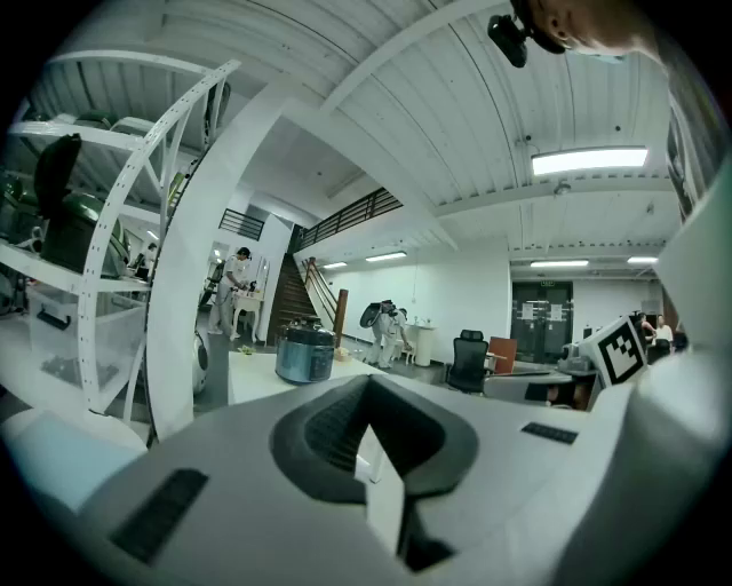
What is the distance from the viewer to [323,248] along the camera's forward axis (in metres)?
4.910

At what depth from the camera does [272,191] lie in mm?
5655

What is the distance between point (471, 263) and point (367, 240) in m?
2.257

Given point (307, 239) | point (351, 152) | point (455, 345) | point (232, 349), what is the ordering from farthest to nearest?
point (307, 239) > point (455, 345) > point (232, 349) > point (351, 152)

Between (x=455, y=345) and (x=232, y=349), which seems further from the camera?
(x=455, y=345)

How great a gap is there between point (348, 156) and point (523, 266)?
4.371 meters

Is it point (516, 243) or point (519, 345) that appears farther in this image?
point (519, 345)

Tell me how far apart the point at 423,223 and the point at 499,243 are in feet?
5.293

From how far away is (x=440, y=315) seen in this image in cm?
333.3

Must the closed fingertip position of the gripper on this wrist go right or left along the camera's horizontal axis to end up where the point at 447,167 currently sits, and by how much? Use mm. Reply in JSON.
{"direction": "right", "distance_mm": 945}

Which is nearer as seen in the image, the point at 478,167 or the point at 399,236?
the point at 478,167

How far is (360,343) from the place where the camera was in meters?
4.443

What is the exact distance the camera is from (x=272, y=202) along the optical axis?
6411mm

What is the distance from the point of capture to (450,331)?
3.136 m

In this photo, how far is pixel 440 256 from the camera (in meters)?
3.569

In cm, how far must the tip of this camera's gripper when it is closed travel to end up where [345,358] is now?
107.4

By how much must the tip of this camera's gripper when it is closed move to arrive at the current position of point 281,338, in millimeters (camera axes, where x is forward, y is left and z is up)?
(536, 352, -138)

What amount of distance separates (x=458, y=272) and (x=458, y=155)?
89.64 inches

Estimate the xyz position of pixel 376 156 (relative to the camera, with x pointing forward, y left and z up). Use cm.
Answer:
(158.5, -11.2, 146.7)

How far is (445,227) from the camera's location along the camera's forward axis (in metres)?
2.707

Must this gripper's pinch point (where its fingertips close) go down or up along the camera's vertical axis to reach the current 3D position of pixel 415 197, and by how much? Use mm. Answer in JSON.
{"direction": "up", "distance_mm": 1283}

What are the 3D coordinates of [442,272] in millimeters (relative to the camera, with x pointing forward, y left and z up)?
(3488, -1612, 391)

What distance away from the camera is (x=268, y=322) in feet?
8.453

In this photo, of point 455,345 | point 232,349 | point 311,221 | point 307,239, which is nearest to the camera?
point 232,349

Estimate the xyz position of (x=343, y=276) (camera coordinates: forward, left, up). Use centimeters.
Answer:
(580.3, 77.8, 50.7)

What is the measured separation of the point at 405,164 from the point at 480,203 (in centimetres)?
112.4

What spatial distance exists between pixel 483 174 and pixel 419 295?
2.648 m
